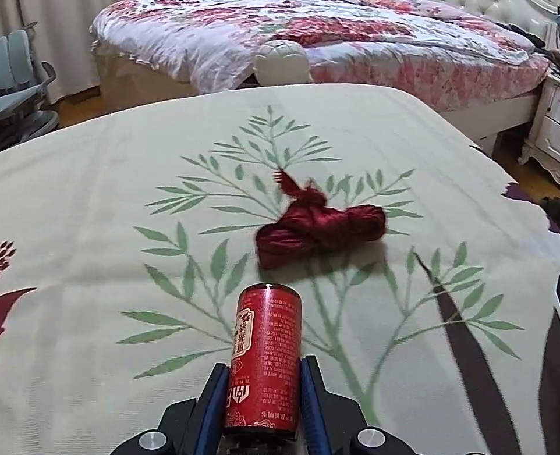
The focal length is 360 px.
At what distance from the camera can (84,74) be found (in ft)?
7.464

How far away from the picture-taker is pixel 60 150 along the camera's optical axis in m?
0.283

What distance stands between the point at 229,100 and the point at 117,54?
112.3cm

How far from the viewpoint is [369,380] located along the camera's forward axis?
12.3cm

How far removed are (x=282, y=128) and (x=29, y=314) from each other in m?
0.225

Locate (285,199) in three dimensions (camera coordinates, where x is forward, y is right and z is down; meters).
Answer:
(0.208, 0.003, -0.016)

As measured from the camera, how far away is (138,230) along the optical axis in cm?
18.8

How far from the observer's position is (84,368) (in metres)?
0.123

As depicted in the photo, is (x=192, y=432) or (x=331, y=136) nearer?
(x=192, y=432)

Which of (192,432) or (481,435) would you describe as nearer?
(192,432)

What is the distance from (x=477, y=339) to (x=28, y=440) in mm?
196

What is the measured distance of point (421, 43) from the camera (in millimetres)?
813

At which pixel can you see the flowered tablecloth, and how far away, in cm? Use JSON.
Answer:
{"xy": [56, 219], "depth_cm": 20.0}

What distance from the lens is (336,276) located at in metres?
0.163

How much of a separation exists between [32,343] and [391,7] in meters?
1.990

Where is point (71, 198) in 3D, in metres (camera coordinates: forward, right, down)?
(0.219, -0.143, -0.025)

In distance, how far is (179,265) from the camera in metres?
0.167

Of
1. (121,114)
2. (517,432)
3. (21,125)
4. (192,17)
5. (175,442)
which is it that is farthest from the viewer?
(21,125)

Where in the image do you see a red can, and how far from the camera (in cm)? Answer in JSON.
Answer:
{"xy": [265, 353], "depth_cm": 10.4}
